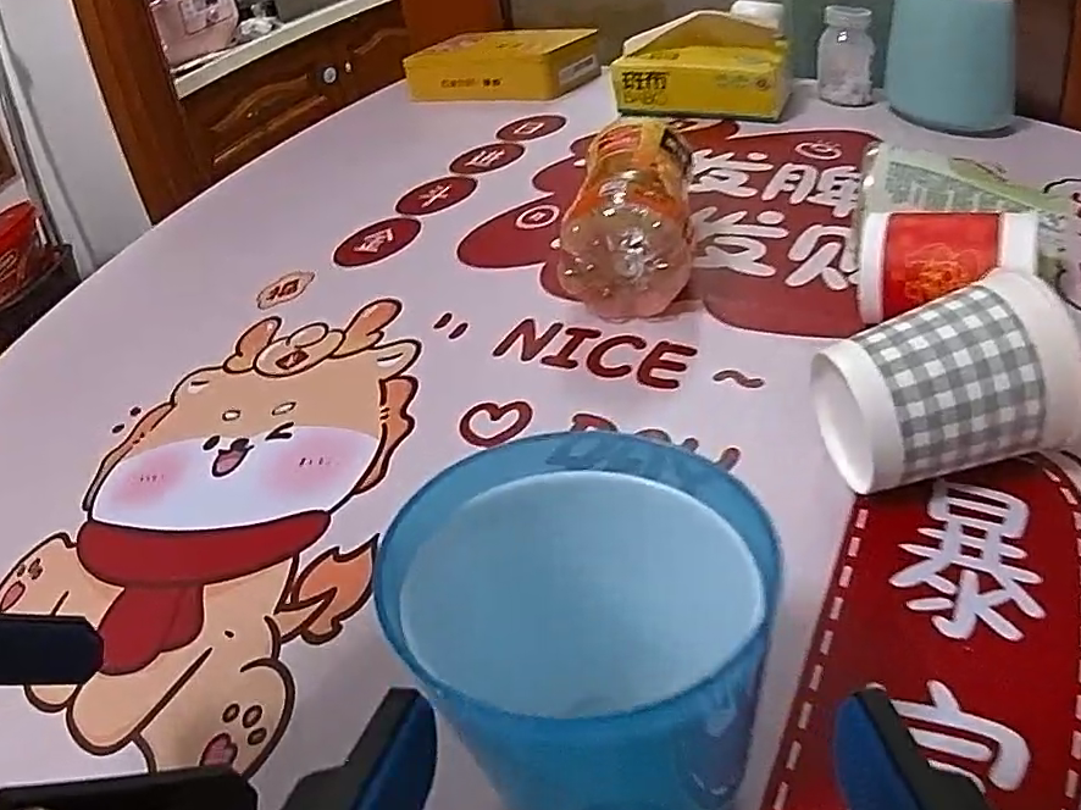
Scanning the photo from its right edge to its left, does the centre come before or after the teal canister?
after

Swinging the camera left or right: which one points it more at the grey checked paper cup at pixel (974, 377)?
right

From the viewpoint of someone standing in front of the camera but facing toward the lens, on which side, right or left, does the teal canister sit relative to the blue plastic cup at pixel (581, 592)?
left

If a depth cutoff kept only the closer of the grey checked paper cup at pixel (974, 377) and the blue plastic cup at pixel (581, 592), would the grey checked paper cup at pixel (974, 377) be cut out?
yes

